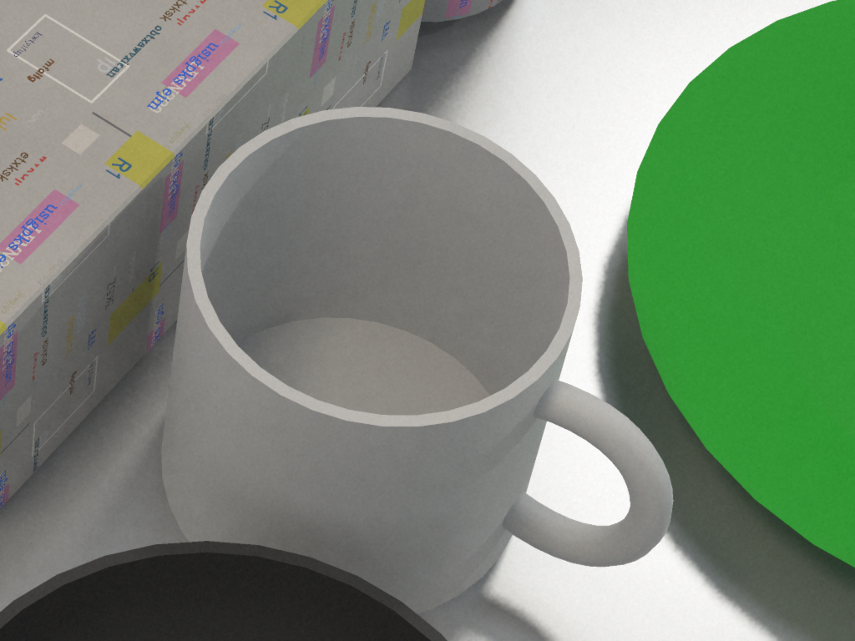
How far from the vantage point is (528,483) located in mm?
788

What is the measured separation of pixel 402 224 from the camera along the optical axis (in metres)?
0.799

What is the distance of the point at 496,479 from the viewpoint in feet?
2.477

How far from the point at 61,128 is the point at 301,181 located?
0.059 m

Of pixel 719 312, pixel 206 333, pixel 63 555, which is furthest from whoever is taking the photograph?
pixel 719 312

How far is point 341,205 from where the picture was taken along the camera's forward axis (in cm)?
79.4

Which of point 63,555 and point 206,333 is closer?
point 206,333

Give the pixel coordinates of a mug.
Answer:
(387,322)

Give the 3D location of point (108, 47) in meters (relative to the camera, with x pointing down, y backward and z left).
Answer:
(-0.065, -0.778, 0.076)

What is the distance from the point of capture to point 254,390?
72.3cm

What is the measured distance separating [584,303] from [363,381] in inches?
2.63

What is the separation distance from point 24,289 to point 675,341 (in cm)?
17.8

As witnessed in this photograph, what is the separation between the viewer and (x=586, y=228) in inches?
34.06

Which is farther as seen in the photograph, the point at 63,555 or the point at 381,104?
the point at 381,104

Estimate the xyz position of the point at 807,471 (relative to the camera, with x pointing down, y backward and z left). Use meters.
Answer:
(0.038, -0.812, -0.094)

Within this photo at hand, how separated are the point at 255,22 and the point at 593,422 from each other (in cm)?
13.3

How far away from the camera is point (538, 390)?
0.735m

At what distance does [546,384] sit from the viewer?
0.739m
